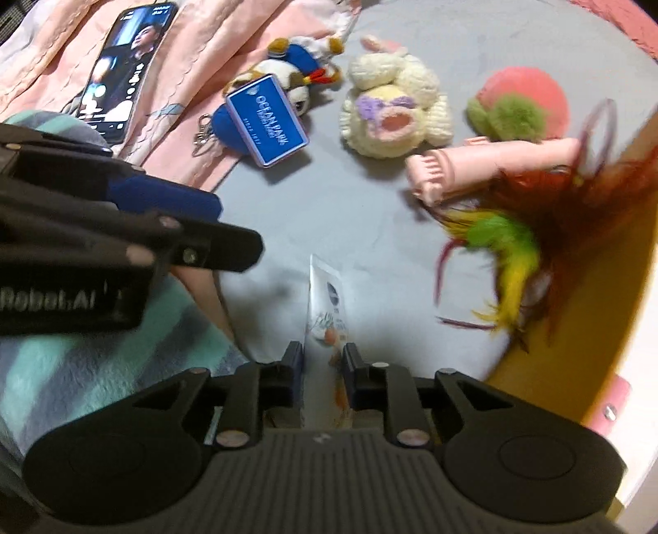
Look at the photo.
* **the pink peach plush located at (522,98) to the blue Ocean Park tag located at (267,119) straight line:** 18.9cm
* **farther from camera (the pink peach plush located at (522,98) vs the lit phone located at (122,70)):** the lit phone
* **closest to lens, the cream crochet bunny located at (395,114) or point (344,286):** the cream crochet bunny located at (395,114)
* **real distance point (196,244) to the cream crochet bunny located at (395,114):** 14.1cm
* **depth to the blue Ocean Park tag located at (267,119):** 19.4cm
